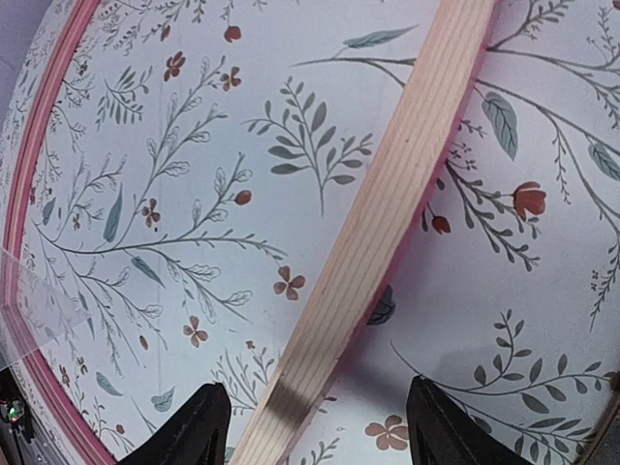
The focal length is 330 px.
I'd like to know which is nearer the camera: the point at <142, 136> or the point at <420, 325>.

the point at <420, 325>

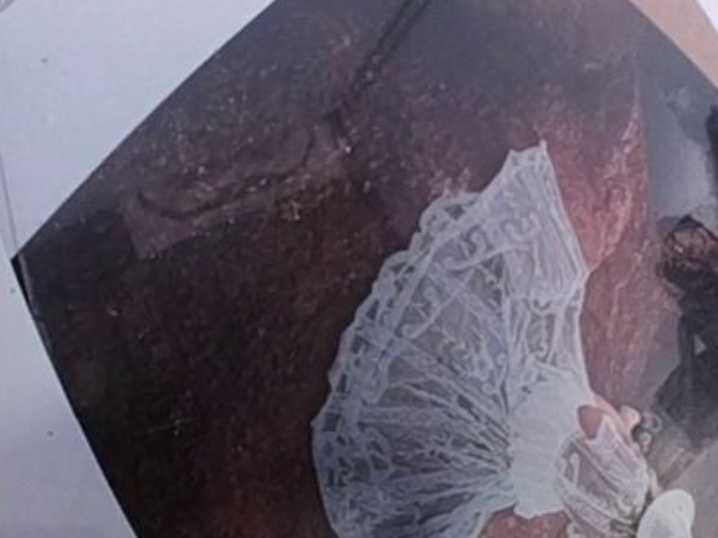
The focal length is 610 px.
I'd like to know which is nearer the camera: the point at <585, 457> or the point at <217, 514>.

the point at <217, 514>

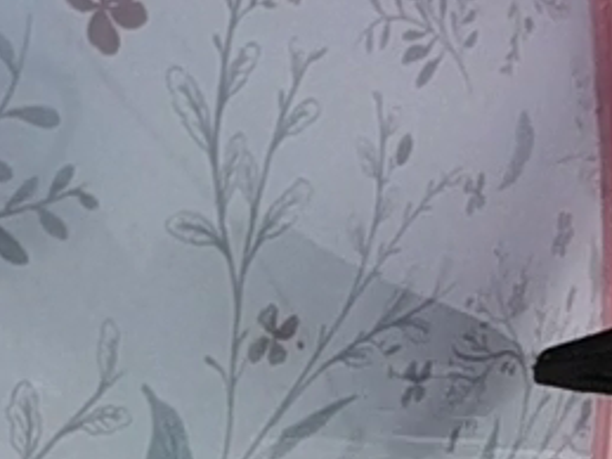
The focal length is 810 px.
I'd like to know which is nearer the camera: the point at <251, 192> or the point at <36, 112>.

the point at <36, 112>

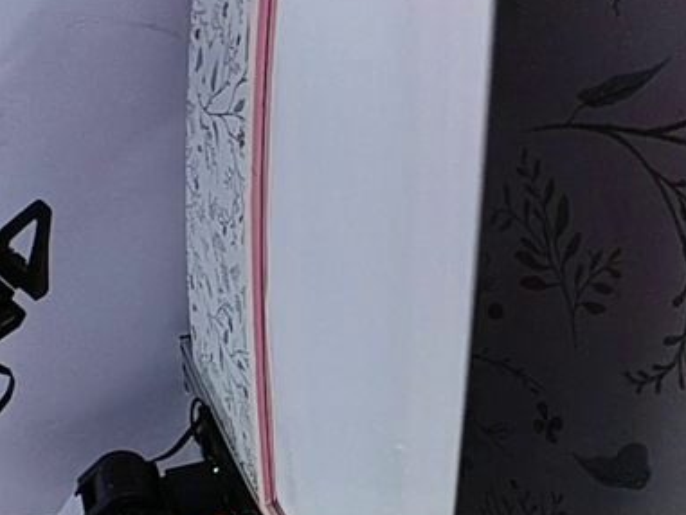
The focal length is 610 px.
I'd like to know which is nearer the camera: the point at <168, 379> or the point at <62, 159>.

the point at <62, 159>

